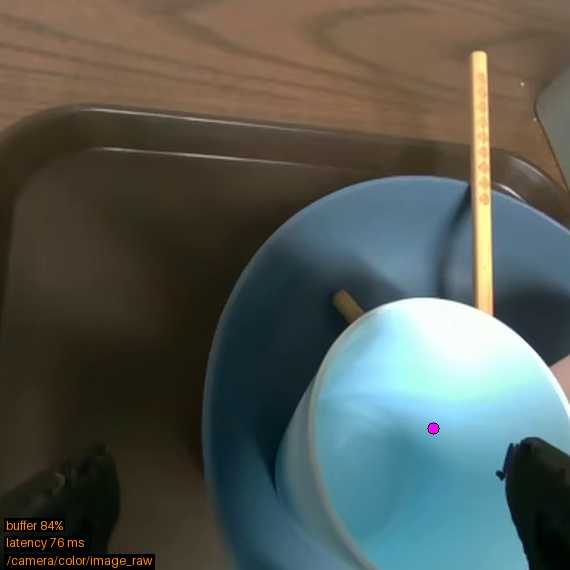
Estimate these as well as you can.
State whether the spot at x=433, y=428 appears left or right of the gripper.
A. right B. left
A. right
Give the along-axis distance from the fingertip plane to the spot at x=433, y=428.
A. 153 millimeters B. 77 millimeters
B. 77 millimeters
